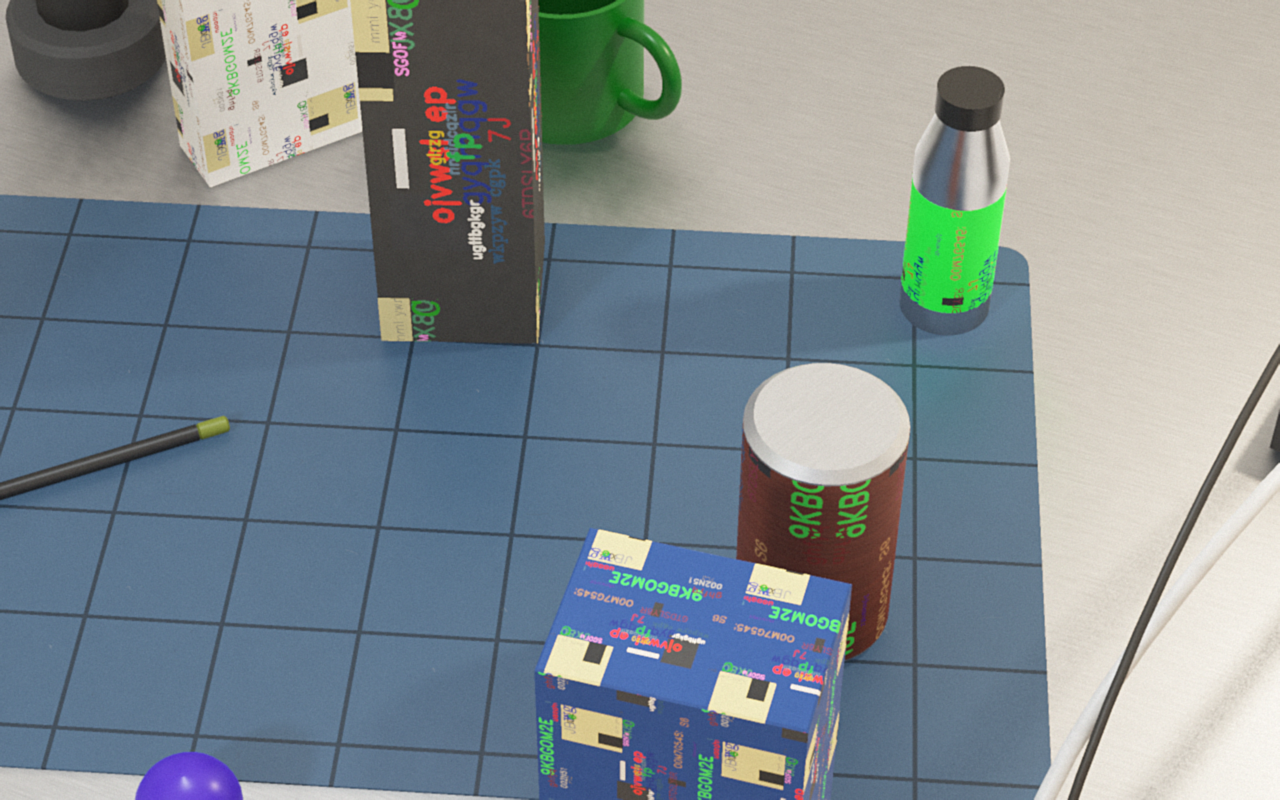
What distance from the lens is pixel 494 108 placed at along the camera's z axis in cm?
113.8

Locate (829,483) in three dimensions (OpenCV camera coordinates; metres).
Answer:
(0.073, 0.032, 1.023)

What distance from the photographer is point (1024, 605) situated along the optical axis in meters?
1.13

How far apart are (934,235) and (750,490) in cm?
20.9

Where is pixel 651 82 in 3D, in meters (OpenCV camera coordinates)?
(0.006, -0.166, 1.377)

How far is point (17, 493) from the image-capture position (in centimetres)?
117.1

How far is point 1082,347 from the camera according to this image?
1.24m

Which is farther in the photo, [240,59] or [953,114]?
[240,59]

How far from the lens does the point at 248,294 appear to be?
49.76 inches

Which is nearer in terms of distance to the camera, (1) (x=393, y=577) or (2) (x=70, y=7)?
(1) (x=393, y=577)

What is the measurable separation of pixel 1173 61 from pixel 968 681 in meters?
0.44

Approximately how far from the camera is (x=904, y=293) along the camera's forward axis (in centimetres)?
124.8

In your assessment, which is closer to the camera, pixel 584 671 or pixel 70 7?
pixel 584 671

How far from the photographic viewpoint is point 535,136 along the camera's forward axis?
1.18m

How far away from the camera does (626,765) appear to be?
91.6 cm

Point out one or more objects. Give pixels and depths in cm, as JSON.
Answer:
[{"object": "mug", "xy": [599, 69], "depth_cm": 131.3}]

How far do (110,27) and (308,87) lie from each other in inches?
4.71

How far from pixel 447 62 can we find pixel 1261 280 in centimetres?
42.2
